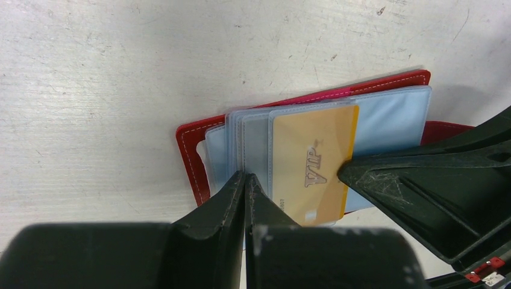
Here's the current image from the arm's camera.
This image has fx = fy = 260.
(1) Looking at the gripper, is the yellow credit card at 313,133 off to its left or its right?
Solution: Confirmed: right.
